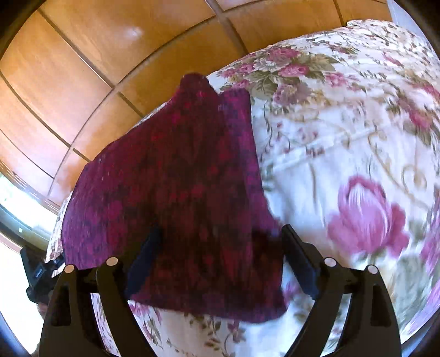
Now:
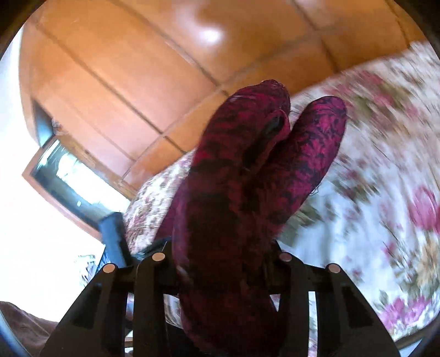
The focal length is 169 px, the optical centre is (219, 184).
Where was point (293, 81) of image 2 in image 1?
[191, 71]
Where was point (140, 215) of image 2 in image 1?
[60, 237]
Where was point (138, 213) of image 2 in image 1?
[59, 235]
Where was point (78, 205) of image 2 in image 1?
[20, 232]
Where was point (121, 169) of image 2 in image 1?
[45, 188]
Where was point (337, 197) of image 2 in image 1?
hidden
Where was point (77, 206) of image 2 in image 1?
[19, 233]
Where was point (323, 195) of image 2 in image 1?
hidden
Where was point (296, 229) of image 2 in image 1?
hidden
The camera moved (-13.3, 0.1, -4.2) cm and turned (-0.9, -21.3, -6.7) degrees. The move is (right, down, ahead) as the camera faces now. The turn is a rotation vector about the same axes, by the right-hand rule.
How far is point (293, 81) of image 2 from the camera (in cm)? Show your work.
Same point in image 1: (191, 71)
Lens distortion: too large to triangulate
Depth ~ 44.1 cm
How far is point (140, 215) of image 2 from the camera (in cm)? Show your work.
Same point in image 1: (60, 237)
Lens distortion: too large to triangulate
Depth ~ 76.3 cm
